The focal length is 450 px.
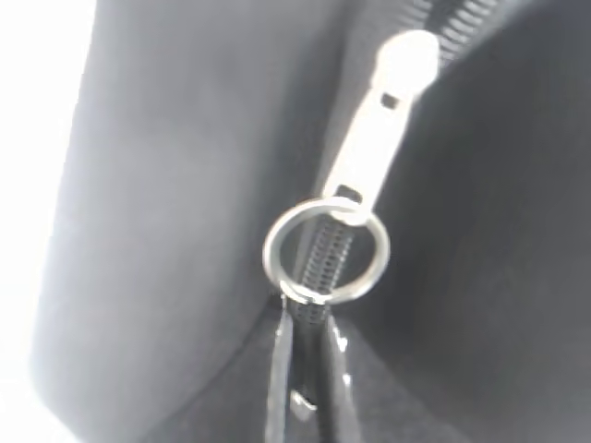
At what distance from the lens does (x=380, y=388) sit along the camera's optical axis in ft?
0.251

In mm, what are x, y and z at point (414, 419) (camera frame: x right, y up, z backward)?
(17, -31, -67)

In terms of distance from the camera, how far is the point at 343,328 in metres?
0.098

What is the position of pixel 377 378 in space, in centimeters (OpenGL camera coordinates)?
(1.4, -3.0, -8.0)

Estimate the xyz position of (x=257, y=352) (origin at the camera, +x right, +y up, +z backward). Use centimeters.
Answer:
(-0.8, -2.8, -8.8)

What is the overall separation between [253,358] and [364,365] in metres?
0.021

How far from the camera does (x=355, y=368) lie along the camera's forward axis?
82 mm

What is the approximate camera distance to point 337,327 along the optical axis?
0.320 feet

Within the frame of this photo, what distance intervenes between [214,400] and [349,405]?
0.021m

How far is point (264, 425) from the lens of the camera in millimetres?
65

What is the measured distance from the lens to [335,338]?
0.306 feet

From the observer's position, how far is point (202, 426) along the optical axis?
6.4 cm

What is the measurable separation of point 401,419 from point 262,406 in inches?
0.82

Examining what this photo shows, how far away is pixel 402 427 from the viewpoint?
65mm

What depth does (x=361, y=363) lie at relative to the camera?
85 mm
